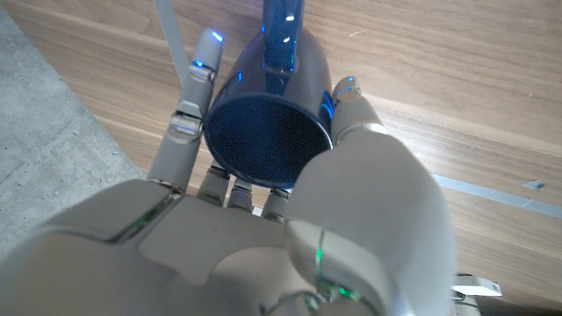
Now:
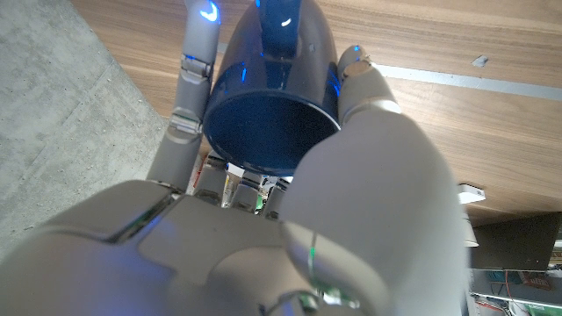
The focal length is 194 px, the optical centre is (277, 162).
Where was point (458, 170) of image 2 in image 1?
[479, 270]
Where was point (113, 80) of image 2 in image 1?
[82, 132]
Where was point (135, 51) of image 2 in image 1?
[113, 106]
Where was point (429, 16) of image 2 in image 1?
[482, 133]
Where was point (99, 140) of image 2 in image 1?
[46, 205]
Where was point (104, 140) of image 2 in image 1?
[53, 204]
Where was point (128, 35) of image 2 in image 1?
[106, 91]
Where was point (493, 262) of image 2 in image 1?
out of view
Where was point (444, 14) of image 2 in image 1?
[501, 135]
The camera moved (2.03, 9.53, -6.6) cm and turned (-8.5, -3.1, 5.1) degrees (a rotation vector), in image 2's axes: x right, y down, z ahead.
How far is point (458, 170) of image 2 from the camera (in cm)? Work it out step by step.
Same point in image 1: (479, 270)
Lens distortion: small, but non-square pixels can throw off triangulation
Depth by eye ≈ 49.1 cm
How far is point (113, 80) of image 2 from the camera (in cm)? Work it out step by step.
Same point in image 1: (82, 132)
Lens distortion: small, but non-square pixels can throw off triangulation
Depth by eye ≈ 43.3 cm
